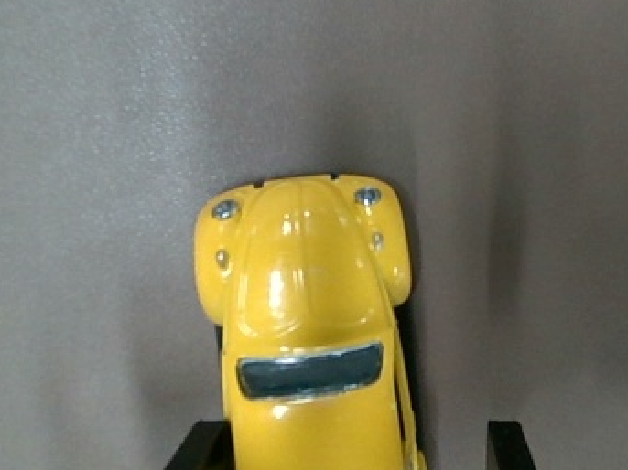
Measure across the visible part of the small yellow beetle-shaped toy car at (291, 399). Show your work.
Actual size: about 3.9 cm
Edges: (223, 405), (409, 389)
Apparent size = sqrt((409 - 223)^2 + (405 - 389)^2) = 187 px
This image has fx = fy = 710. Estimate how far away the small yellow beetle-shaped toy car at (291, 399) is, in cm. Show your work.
Distance = focal length * actual size / apparent size = 710 * 3.9 / 187 = 14.8 cm
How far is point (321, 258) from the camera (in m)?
0.147
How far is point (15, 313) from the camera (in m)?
0.166
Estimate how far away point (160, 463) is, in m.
0.174
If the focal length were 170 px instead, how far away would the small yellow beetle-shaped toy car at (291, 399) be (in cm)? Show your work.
Distance = focal length * actual size / apparent size = 170 * 3.9 / 187 = 3.5 cm
